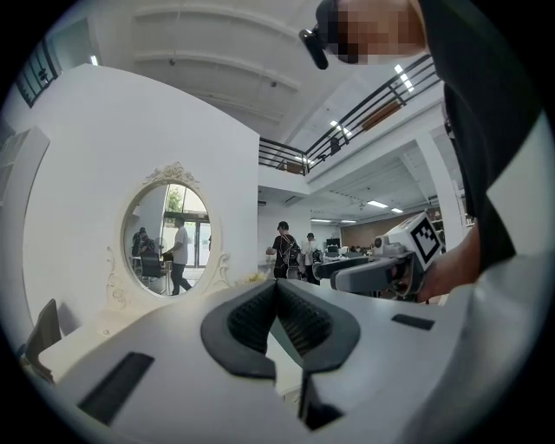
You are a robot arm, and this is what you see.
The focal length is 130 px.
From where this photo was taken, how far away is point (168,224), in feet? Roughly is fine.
2
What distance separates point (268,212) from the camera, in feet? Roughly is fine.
12
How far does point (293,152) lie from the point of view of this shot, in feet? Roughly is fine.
11
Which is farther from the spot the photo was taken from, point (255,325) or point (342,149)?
point (342,149)
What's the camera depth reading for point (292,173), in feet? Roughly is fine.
10
